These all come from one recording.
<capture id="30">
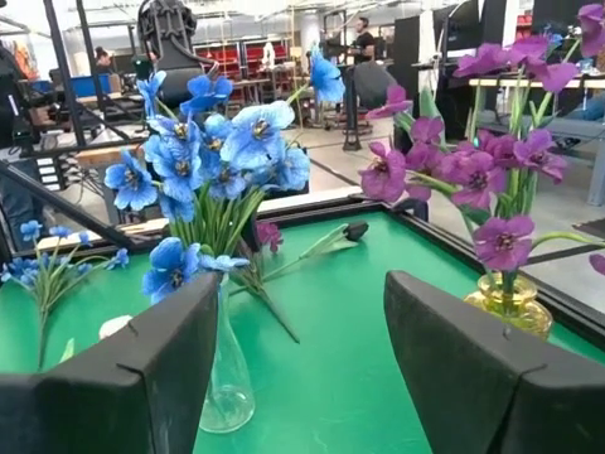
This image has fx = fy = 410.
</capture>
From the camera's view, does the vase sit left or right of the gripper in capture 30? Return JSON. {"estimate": "right"}
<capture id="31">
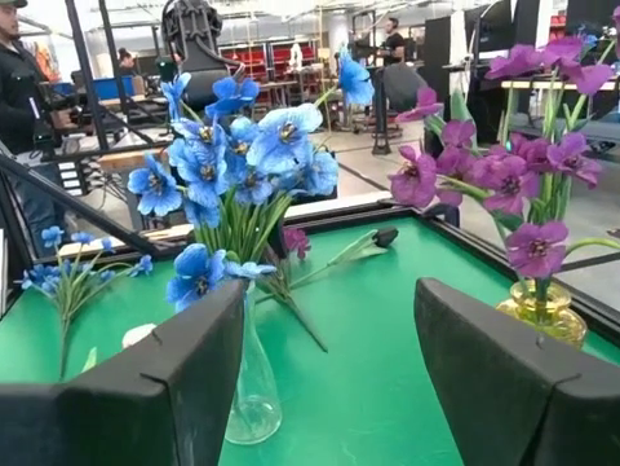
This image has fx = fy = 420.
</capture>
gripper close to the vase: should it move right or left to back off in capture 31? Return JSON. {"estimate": "left"}
